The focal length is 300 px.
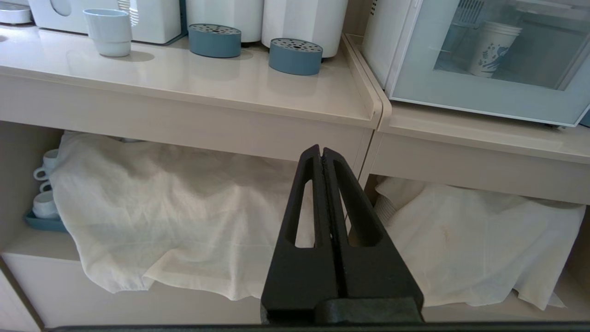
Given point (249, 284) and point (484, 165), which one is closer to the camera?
point (484, 165)

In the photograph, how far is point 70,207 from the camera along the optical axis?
29.95 inches

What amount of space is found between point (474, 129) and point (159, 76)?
0.578 m

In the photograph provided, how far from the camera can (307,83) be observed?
2.016 ft

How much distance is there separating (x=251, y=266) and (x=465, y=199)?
0.560m

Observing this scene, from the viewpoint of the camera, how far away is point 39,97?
50.4cm

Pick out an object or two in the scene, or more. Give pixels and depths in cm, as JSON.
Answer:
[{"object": "cup", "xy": [493, 48], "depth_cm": 61.0}]

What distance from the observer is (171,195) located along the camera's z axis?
0.750 m

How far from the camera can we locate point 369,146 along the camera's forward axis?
539mm

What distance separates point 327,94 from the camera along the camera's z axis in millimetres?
578

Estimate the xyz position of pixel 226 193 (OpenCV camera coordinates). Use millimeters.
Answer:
(-171, 64, 750)

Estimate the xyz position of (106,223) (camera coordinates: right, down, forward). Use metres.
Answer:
(-0.491, 0.144, 0.775)

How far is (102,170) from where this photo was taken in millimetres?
777

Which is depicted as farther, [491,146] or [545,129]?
[545,129]

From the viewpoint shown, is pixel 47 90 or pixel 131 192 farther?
pixel 131 192

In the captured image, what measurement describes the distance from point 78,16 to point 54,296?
0.763 metres

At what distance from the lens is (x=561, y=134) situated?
1.926 feet

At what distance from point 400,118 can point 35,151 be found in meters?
0.941
